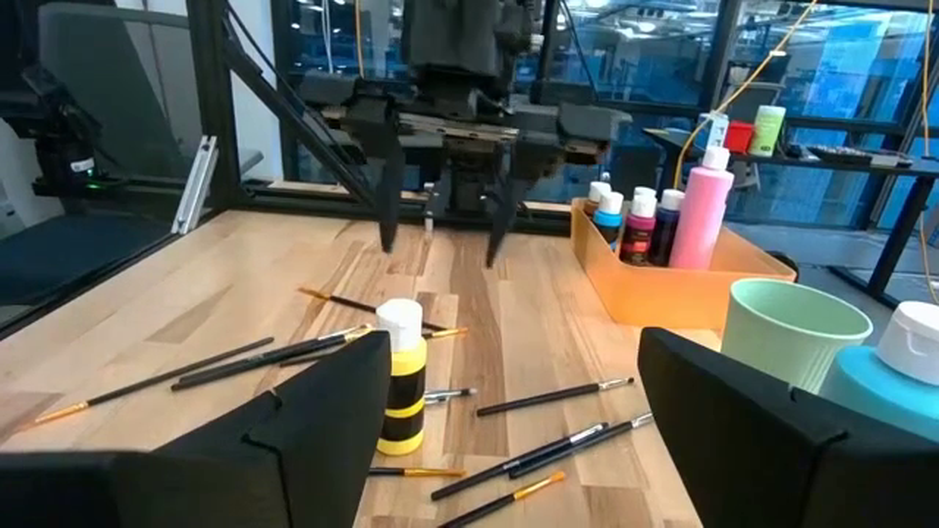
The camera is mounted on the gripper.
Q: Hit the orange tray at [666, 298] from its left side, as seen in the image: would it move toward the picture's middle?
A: no
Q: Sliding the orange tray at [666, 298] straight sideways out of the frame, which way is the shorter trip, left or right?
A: right
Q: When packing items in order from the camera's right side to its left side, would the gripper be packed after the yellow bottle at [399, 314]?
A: no
